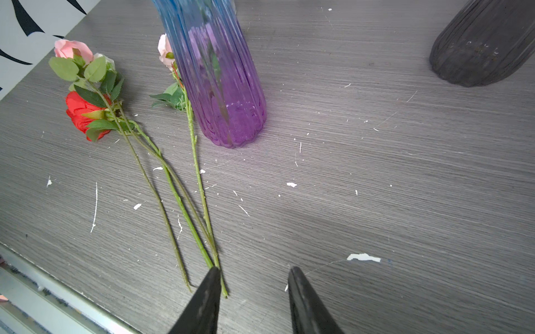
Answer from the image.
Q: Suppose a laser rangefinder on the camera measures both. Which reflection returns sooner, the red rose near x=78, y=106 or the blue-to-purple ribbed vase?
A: the blue-to-purple ribbed vase
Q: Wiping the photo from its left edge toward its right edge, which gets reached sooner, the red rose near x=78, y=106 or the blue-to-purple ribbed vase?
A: the red rose
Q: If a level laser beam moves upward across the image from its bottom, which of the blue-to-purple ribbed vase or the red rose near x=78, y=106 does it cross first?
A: the red rose
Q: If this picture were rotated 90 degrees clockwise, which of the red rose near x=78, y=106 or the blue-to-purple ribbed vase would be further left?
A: the red rose
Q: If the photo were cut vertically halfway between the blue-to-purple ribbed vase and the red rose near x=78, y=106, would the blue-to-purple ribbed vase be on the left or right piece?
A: right
